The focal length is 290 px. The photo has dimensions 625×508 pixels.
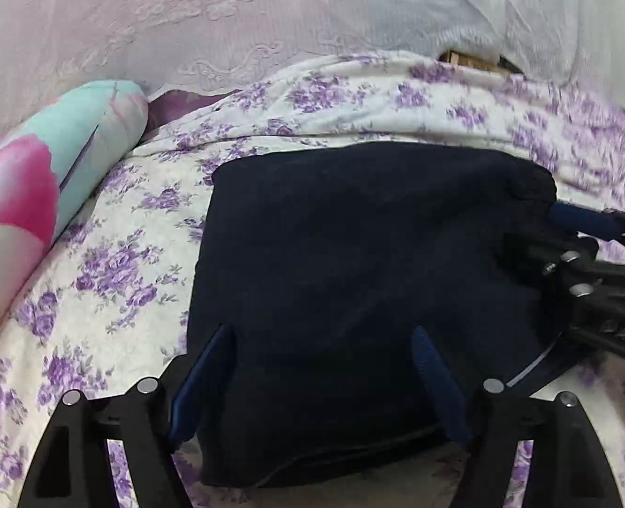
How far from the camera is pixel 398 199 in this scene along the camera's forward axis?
16.3cm

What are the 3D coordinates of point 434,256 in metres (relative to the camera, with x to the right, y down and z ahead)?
(0.064, 0.001, 0.142)

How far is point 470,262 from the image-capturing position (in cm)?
13.8

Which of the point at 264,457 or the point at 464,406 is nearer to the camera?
the point at 464,406

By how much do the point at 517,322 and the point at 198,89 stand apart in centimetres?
48.9

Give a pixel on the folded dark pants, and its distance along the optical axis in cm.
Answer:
(360, 285), 13.3 cm

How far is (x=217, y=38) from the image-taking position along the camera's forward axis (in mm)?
324

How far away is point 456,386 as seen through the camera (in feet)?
0.222

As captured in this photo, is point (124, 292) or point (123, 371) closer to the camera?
point (123, 371)

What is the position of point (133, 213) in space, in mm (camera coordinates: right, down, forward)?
(-171, -38, 236)

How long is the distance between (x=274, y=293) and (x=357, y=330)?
0.136ft

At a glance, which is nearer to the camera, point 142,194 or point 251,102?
point 142,194

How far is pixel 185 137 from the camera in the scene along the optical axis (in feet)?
1.095

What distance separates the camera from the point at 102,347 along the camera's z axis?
0.135 meters

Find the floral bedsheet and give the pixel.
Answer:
(102, 285)

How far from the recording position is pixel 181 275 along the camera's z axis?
182mm

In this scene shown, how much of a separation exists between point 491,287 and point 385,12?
39.5cm

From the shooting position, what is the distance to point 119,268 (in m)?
0.184

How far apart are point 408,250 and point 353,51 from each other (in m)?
0.346
